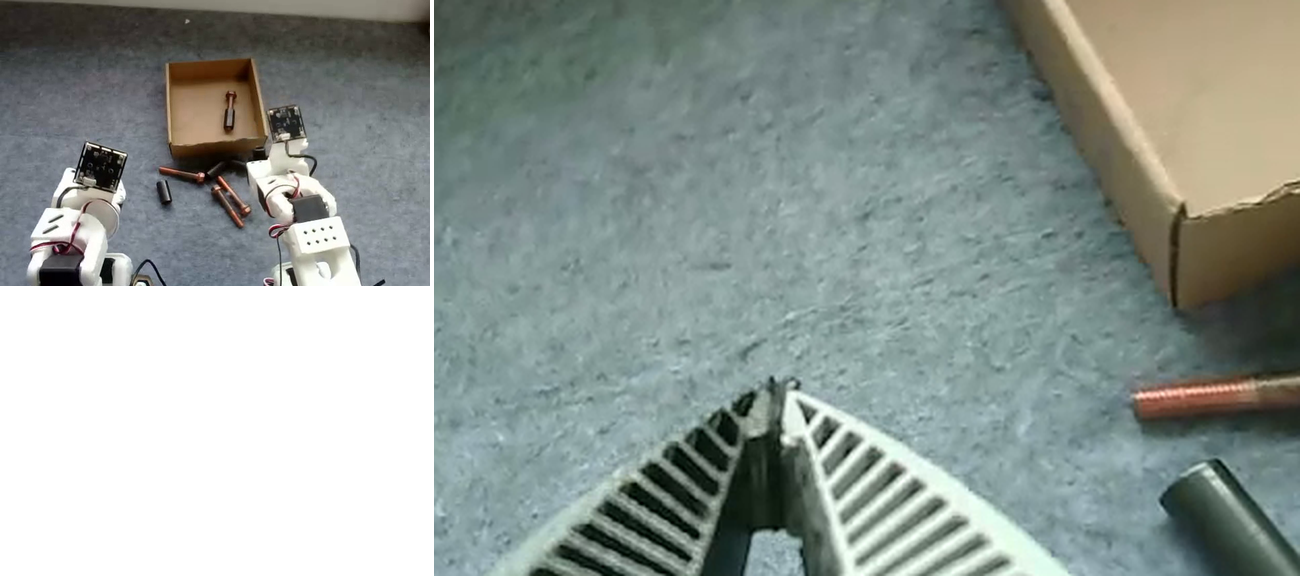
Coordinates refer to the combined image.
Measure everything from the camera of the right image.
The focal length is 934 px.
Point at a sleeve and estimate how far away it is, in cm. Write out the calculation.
Pixel: (1234, 535)
Edge pixels: (1212, 561), (1265, 516)
Size in pixels = √((1265 - 1212)² + (561 - 516)²) = 70 px
Actual size ≈ 1.6 cm
Depth = focal length · actual size / size in pixels = 934 · 1.6 / 70 = 21.3 cm
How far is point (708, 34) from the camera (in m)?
0.371
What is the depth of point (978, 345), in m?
0.268
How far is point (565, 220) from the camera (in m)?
0.347
